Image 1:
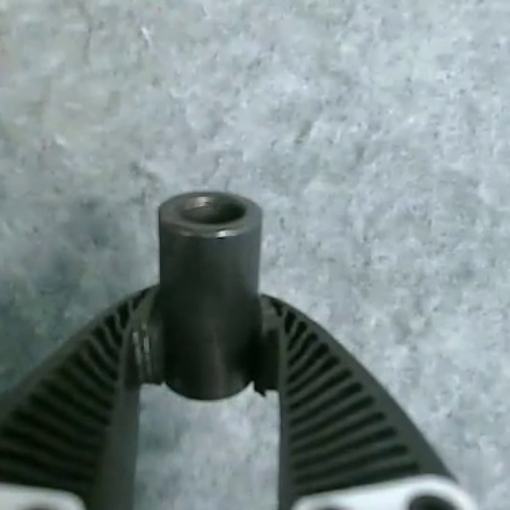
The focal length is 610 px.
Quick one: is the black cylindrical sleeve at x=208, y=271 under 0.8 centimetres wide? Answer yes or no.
No

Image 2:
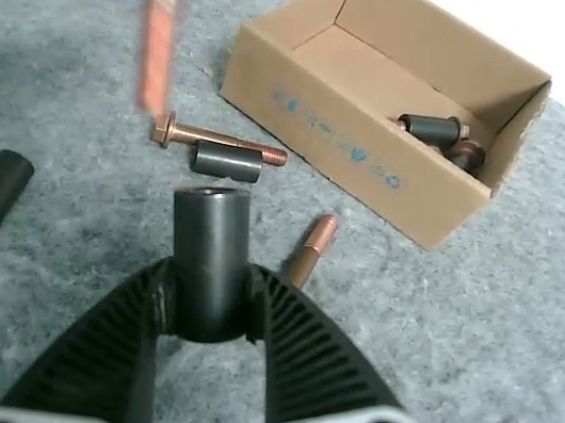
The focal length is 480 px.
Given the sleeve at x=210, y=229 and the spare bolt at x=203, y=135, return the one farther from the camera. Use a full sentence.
In this photo, of the sleeve at x=210, y=229 and the spare bolt at x=203, y=135, the more distant one is the spare bolt.

